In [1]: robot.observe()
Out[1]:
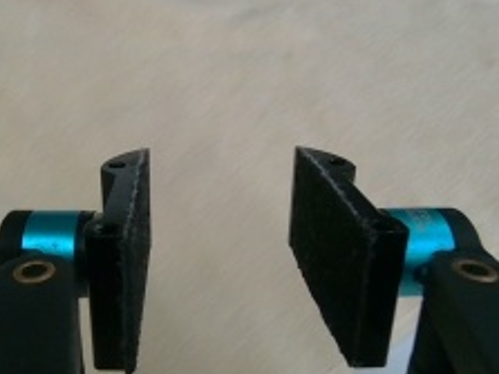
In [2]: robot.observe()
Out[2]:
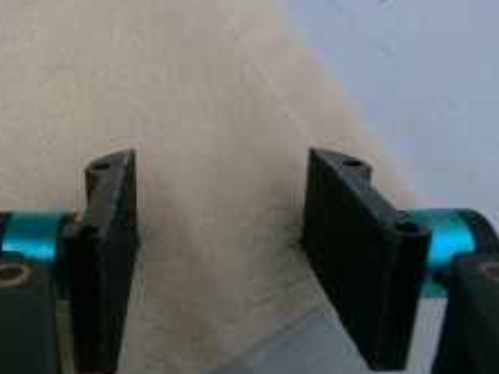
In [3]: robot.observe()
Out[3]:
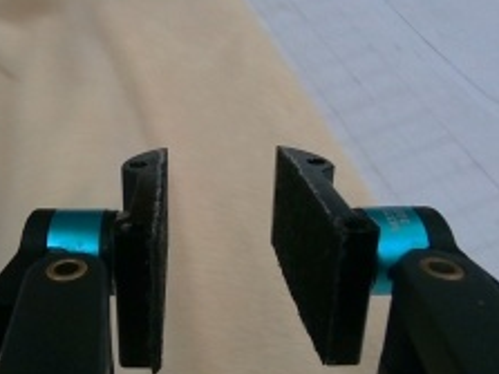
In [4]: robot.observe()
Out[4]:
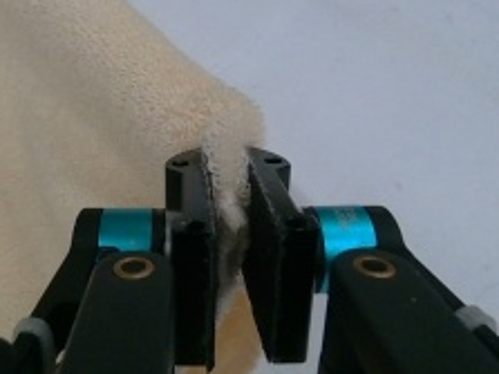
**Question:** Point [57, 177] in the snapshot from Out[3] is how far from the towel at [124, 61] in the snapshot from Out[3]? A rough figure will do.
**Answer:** roughly 10cm

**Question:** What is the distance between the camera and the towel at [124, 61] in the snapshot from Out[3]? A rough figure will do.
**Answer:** roughly 31cm

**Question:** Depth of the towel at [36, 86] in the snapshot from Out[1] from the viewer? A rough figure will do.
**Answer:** roughly 23cm

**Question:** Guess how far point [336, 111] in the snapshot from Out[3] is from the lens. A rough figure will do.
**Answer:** roughly 29cm

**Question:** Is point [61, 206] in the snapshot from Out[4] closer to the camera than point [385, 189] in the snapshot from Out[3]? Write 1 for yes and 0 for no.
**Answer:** 1

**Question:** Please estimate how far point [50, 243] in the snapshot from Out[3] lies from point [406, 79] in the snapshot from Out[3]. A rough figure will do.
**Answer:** roughly 27cm

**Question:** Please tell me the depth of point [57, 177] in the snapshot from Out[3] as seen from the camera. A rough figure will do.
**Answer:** roughly 26cm

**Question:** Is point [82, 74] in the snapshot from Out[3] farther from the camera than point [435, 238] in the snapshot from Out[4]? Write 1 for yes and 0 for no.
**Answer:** 1

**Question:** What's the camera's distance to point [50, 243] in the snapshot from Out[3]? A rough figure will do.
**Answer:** roughly 8cm

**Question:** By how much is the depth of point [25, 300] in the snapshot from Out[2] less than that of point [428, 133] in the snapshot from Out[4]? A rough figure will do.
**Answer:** 14cm

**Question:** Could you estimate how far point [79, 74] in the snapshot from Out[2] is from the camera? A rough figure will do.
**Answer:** roughly 12cm

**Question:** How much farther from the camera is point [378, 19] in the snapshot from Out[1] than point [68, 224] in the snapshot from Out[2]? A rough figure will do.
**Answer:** 24cm

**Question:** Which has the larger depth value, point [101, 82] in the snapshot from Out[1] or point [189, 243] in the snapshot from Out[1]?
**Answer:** point [101, 82] in the snapshot from Out[1]

